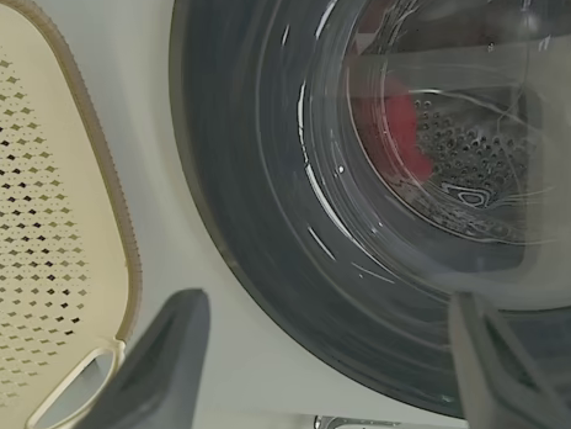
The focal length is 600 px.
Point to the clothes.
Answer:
(401, 130)

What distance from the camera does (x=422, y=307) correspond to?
469 mm

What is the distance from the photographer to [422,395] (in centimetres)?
46.2

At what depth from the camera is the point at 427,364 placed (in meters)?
0.46

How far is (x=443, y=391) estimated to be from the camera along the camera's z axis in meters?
0.45

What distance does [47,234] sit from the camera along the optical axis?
1.587 ft

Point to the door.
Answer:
(240,84)

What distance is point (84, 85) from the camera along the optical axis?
453mm
